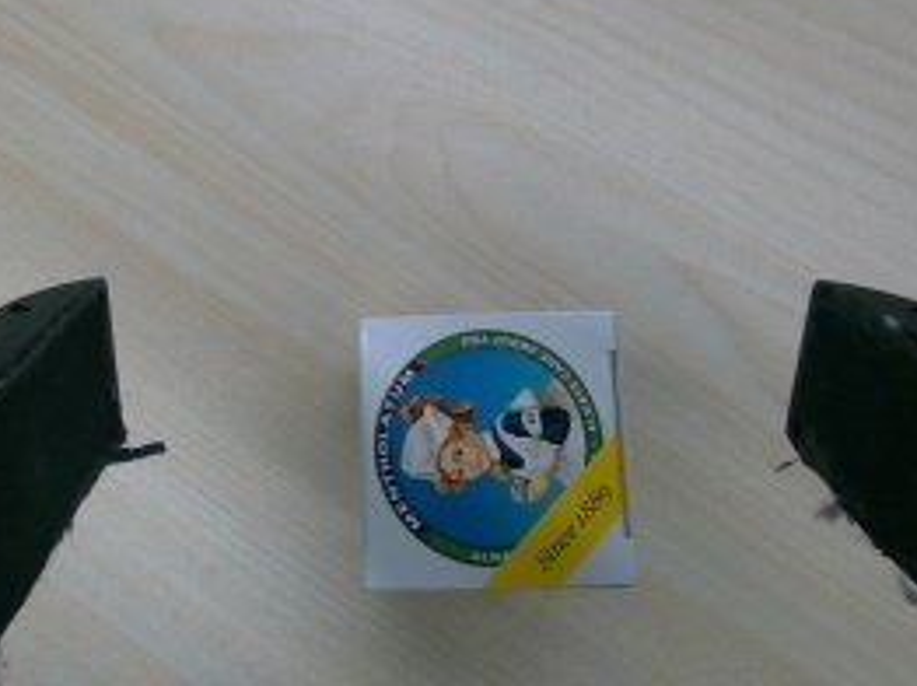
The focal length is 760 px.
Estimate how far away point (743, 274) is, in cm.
19.6
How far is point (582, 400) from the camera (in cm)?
12.6
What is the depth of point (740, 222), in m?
0.20
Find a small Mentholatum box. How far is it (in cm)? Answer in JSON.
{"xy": [491, 428], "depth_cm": 12.4}
